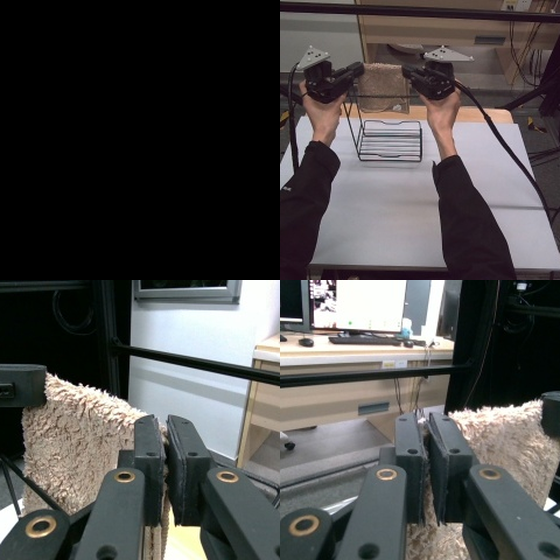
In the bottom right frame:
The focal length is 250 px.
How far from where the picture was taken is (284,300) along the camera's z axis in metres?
1.334

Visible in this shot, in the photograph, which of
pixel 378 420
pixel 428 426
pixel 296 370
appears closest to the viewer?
pixel 428 426

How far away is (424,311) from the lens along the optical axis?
130.38 inches

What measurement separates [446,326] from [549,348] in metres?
1.667

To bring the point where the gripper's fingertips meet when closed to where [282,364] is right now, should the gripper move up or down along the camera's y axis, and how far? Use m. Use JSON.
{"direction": "up", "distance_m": 0.257}

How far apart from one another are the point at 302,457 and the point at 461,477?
171.6 centimetres

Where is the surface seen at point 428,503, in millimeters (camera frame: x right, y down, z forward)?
(3, 32, 97)

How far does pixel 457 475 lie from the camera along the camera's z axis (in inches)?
3.17

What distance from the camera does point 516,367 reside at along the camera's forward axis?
145.7 centimetres

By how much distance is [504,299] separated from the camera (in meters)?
1.297

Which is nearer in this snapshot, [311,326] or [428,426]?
[428,426]

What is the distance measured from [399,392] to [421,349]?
0.298 m

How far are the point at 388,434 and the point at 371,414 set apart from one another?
431mm

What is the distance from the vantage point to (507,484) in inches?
2.66

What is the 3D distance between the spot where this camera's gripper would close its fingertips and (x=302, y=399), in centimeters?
130.3

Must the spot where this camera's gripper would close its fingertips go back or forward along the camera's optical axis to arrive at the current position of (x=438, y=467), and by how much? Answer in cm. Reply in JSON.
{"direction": "back", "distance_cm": 2.7}

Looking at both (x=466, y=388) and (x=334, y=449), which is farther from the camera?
(x=334, y=449)

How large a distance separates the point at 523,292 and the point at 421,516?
1.462 m

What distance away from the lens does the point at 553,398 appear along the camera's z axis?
159 mm

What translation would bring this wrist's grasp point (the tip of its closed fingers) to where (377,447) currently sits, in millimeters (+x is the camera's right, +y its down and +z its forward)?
(-314, 194, 1727)

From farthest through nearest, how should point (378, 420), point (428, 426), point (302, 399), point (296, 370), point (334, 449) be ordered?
point (378, 420)
point (334, 449)
point (302, 399)
point (296, 370)
point (428, 426)

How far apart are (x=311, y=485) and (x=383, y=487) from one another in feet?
4.896

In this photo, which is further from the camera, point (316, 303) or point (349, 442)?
point (349, 442)

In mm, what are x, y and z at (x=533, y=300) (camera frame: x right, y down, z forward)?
(555, -589, 1298)

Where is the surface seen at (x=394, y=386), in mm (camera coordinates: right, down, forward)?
(-161, -208, 1583)

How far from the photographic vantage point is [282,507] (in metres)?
1.211

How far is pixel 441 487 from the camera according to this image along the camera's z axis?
0.082 meters
